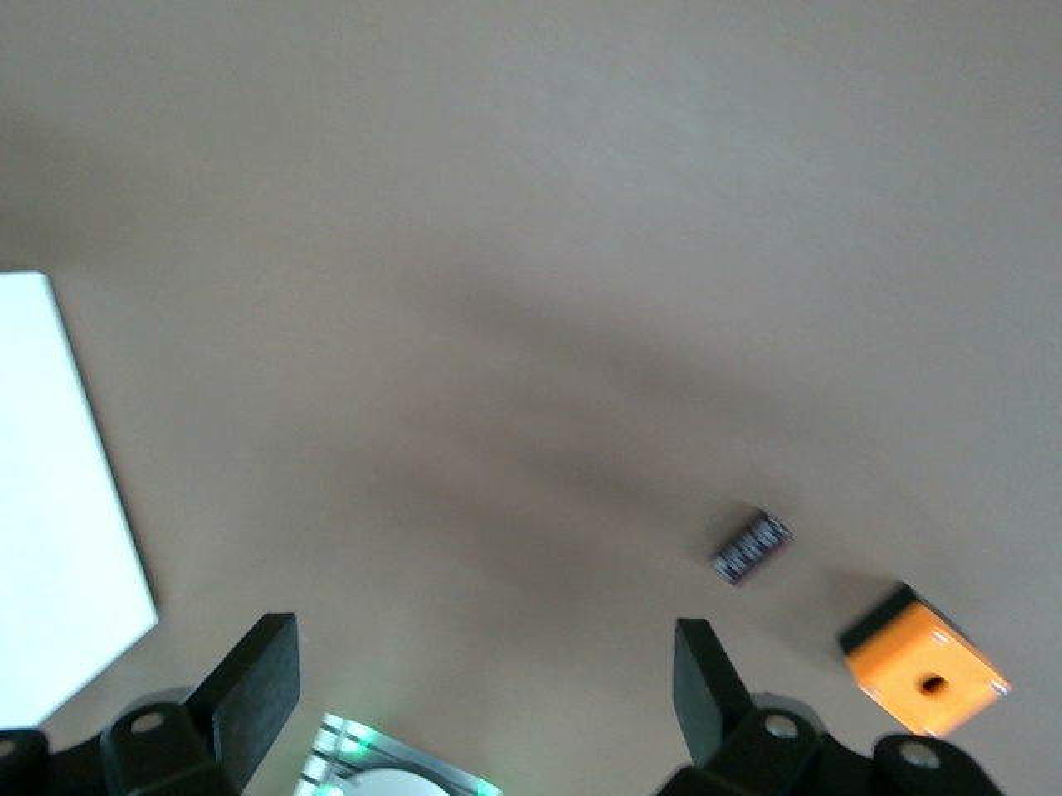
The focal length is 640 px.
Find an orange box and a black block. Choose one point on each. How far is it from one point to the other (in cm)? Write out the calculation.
Orange box: pixel (923, 660), depth ≈ 47.8 cm
Black block: pixel (752, 544), depth ≈ 51.3 cm
Offset across the image ≈ 14.3 cm
Depth offset = 51.3 − 47.8 = 3.5 cm
Straight-line distance = √(offset across the image² + depth offset²) = √(14.3² + 3.5²) = 14.7 cm
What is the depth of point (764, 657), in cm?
56.6
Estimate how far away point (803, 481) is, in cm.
51.7
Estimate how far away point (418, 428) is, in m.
0.553
